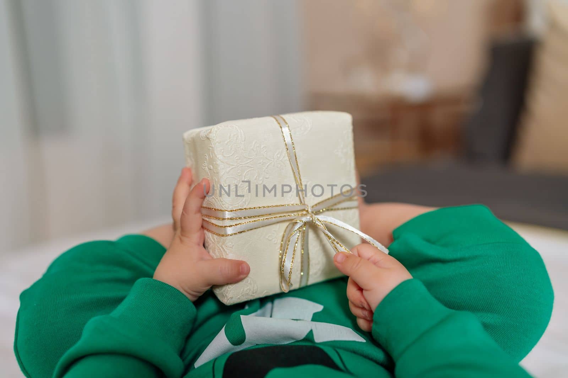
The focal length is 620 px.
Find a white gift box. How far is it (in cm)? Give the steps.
Pixel: (270, 185)
Endpoints: (277, 117), (279, 292)
Apparent size = sqrt((279 - 277)^2 + (292 - 117)^2) = 175 px
Real size: about 13.0 cm
Distance from the camera = focal length * real size / apparent size = 620 * 13.0 / 175 = 46.1 cm
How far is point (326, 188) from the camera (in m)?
0.476
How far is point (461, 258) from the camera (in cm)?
46.9
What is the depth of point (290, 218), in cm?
46.2
